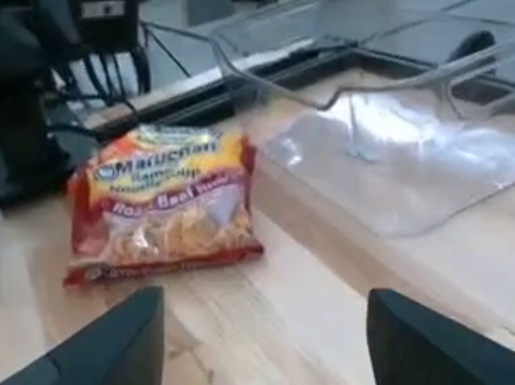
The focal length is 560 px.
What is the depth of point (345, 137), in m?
0.367
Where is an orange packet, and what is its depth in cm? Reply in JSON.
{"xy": [166, 206], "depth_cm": 40.8}
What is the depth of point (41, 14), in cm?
36.4
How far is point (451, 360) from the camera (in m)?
0.076
